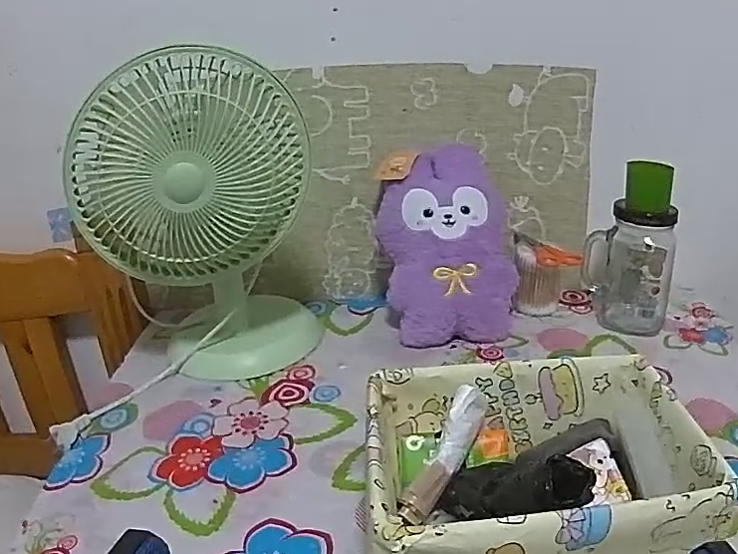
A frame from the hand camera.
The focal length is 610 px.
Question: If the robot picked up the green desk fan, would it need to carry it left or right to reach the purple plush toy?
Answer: Right.

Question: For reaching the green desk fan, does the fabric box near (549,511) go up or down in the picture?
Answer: Up.

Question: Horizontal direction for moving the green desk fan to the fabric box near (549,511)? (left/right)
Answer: Right.

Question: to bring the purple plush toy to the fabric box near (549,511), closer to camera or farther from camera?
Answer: Closer.

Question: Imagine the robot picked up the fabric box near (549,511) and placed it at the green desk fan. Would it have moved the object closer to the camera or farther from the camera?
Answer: Farther.

